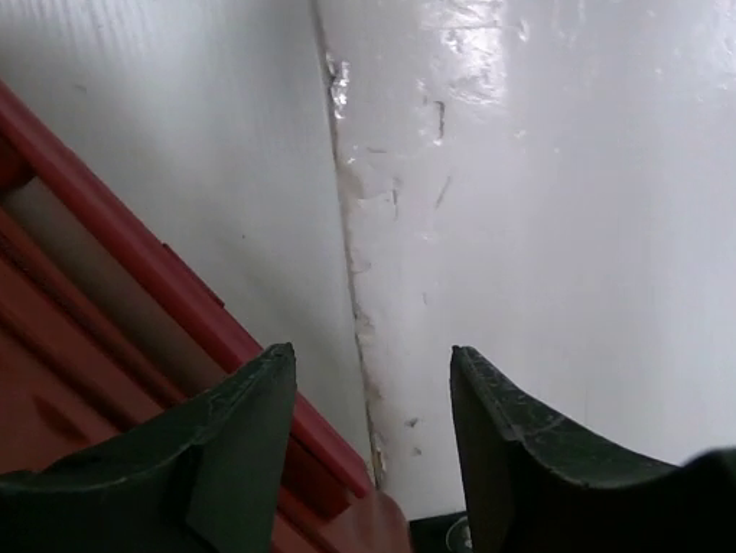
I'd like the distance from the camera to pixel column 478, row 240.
Relative to the camera, pixel column 478, row 240 sits at a depth of 298mm.

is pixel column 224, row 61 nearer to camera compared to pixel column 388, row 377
Yes.

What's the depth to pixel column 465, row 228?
Pixel column 465, row 228 lies at roughly 296mm from the camera.

